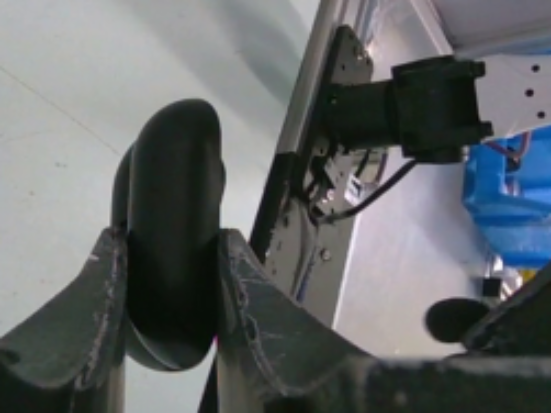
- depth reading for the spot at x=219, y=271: 13 cm
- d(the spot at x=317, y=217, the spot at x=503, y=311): 38 cm
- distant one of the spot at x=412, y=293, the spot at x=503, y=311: The spot at x=412, y=293
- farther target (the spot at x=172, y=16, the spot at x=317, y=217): The spot at x=317, y=217
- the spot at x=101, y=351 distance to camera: 9 cm
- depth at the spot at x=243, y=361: 9 cm
